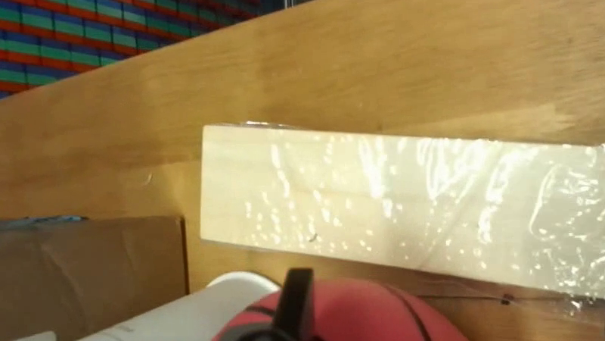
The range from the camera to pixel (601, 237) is 17.3 cm.
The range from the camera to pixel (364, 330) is 17.1 cm.
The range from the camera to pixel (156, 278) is 30.5 cm.
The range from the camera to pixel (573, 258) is 17.9 cm.
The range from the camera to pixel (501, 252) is 19.4 cm.
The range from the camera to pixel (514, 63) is 21.8 cm.
